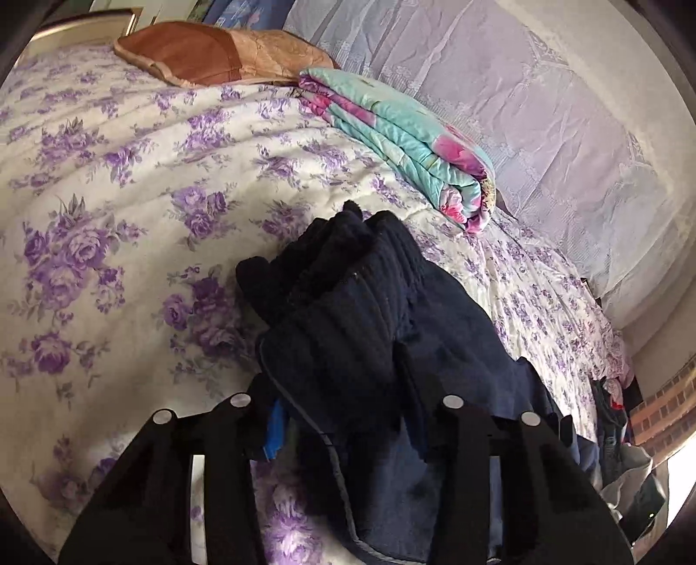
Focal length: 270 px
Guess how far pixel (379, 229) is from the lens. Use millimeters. That's 139 millimeters.
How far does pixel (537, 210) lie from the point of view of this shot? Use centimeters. About 66.3 centimeters.
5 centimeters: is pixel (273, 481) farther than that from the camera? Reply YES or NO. YES
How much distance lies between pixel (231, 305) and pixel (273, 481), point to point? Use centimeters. The distance is about 8.3 centimeters.
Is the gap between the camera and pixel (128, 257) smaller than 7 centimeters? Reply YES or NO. NO
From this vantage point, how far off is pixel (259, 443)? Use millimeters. About 67 millimeters.
